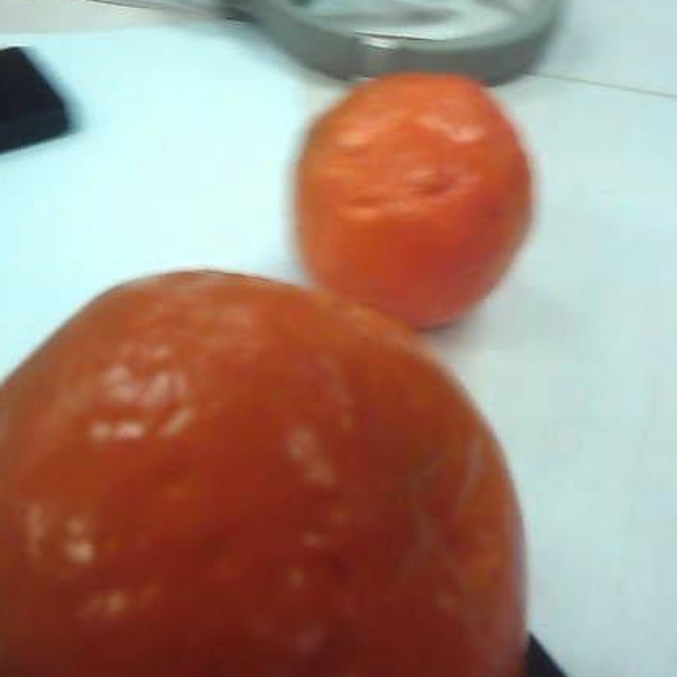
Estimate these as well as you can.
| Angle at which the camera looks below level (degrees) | 46 |
